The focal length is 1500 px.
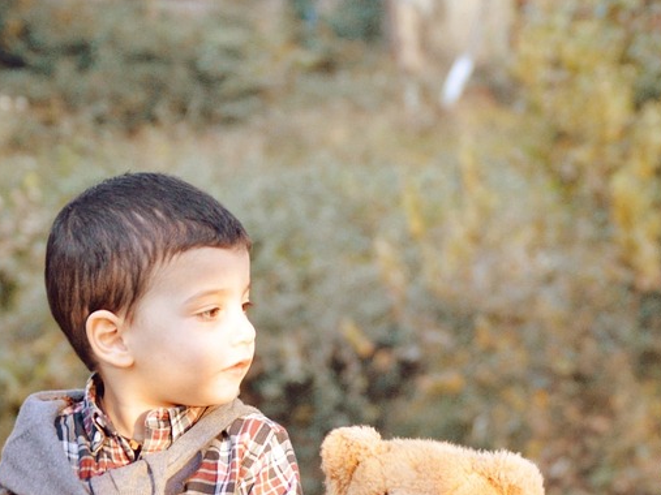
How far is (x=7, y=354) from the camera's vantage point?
855 cm

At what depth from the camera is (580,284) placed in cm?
762

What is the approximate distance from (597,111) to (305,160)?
23.7 ft

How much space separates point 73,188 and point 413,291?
4.33 m

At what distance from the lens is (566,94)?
24.0 ft

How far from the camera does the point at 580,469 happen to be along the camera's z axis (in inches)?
305

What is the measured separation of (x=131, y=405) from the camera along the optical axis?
2843mm

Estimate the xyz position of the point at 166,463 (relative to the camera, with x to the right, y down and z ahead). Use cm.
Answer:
(-30, 40, 280)

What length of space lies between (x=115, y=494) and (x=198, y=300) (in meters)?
0.38

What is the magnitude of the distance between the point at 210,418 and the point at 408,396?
5715 mm

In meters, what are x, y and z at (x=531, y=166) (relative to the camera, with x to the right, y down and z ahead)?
(1.04, -0.42, 7.80)

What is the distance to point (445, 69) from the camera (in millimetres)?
19012

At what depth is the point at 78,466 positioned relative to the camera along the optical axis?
282 centimetres

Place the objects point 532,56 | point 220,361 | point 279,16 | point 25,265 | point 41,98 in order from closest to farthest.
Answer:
point 220,361, point 532,56, point 25,265, point 41,98, point 279,16

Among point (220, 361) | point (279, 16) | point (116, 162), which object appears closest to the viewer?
point (220, 361)

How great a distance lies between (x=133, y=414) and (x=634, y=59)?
5148mm

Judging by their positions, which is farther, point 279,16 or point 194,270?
point 279,16

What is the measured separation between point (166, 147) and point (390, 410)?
23.0 feet

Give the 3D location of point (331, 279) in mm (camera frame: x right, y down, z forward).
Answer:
(10, 194, 9110)

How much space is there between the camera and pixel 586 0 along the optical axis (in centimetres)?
809

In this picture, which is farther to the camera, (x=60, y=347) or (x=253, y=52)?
(x=253, y=52)

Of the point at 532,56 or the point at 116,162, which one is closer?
the point at 532,56

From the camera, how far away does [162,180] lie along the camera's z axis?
2.91 m
